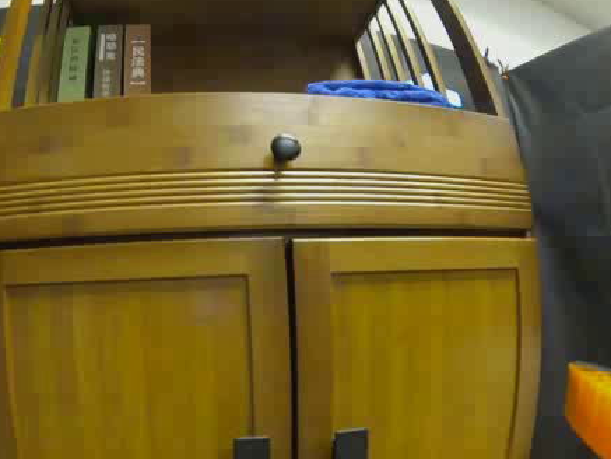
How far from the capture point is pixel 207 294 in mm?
370

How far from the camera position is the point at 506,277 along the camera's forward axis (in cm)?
44.0

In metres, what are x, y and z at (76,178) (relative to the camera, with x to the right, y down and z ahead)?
(-0.199, -0.058, 0.359)

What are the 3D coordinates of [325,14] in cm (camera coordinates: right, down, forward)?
(6.7, -48.9, 81.0)

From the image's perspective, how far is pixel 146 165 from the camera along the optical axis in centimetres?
37.9

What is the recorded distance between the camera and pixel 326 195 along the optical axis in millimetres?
410

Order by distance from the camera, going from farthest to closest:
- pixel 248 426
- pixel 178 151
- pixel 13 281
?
pixel 178 151, pixel 248 426, pixel 13 281

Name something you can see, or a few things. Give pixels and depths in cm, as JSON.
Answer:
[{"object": "shoe cabinet", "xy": [255, 349], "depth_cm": 36.9}]

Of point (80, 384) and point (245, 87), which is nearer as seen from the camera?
point (80, 384)

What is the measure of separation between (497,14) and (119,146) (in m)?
1.684

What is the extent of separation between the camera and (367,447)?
1.121 feet

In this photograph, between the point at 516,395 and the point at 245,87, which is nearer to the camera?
the point at 516,395

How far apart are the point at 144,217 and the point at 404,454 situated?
1.148 ft

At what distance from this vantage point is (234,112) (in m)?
0.415

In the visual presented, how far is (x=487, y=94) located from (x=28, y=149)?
0.517 m

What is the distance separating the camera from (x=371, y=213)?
41.4 cm

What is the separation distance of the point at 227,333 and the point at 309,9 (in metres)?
0.732

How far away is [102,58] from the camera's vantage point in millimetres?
613
